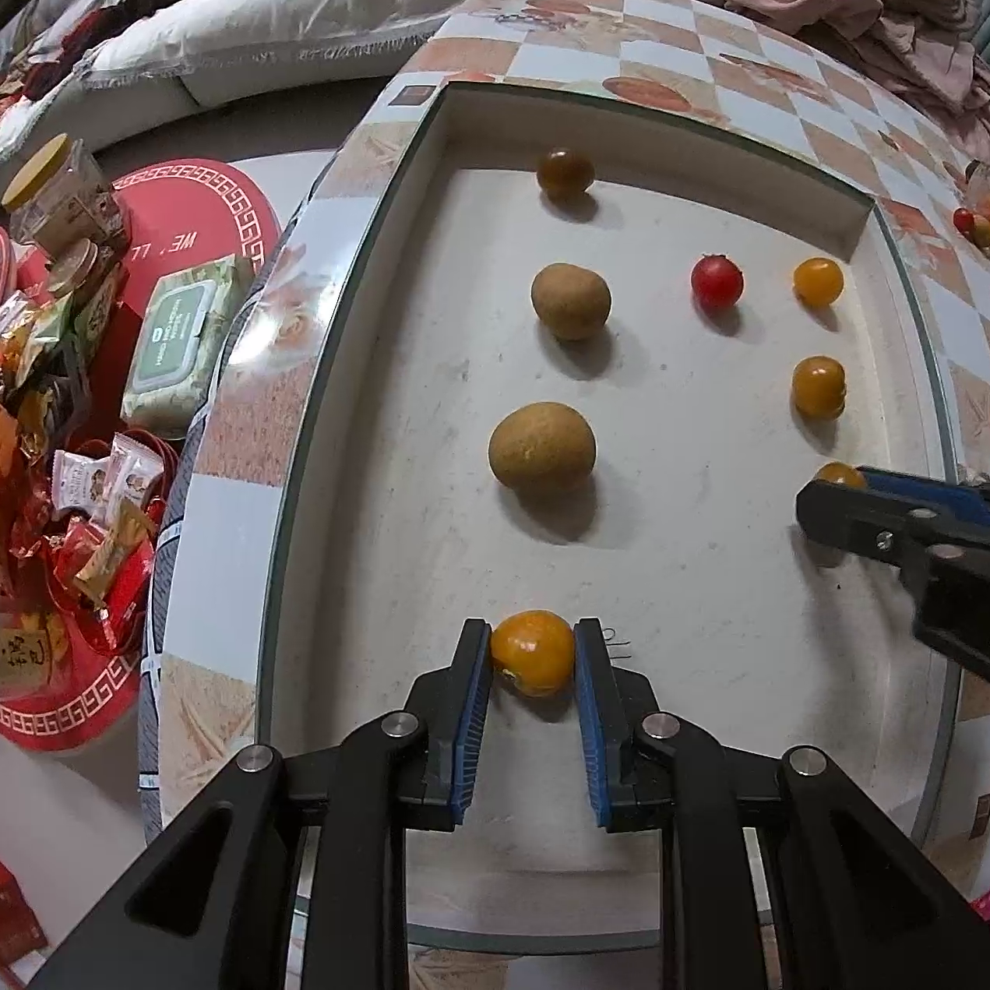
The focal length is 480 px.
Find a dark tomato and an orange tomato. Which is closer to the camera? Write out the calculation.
Dark tomato: pixel (565, 173), depth ≈ 15.3 cm
Orange tomato: pixel (534, 652), depth ≈ 11.2 cm
Depths: 11.2 < 15.3
Closer: orange tomato
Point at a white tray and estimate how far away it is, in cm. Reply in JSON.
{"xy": [390, 305], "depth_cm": 14.8}
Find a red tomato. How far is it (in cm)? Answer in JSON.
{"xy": [717, 282], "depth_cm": 14.7}
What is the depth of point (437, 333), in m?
0.149
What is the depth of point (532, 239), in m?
0.161
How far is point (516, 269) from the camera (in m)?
0.157
